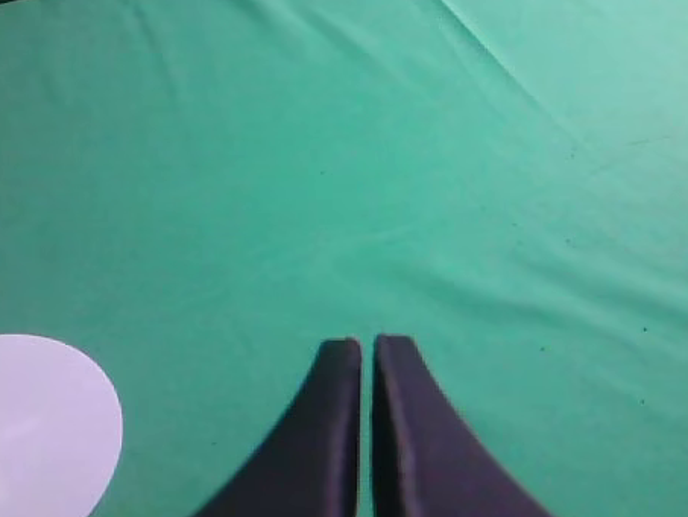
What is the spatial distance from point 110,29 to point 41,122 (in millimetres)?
96

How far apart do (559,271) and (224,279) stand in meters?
0.169

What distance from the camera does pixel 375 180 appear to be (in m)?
0.418

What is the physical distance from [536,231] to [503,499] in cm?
32.7

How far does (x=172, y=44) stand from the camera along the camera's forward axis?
19.65 inches

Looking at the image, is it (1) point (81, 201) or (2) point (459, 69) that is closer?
(1) point (81, 201)

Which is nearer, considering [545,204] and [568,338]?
[568,338]

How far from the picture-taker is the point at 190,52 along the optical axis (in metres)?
0.494

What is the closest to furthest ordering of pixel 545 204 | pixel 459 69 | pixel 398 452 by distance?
pixel 398 452 < pixel 545 204 < pixel 459 69

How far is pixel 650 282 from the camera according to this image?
367 millimetres

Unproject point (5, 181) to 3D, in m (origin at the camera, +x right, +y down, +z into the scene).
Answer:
(-0.191, -0.044, 0.427)

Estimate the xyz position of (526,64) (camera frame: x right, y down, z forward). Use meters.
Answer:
(0.117, -0.125, 0.471)

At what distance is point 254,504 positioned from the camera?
0.245 ft

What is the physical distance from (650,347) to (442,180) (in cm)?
13.9

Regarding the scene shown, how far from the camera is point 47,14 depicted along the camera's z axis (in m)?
0.526

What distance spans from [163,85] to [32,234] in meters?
0.132

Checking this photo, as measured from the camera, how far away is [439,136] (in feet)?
1.434

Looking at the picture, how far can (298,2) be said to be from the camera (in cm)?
52.1

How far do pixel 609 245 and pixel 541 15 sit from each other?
199 millimetres

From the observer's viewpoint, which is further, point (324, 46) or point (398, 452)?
point (324, 46)

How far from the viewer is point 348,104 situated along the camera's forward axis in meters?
0.457

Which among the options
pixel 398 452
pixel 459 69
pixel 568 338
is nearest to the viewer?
pixel 398 452

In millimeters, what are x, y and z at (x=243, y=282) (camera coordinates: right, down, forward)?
(-50, 12, 377)
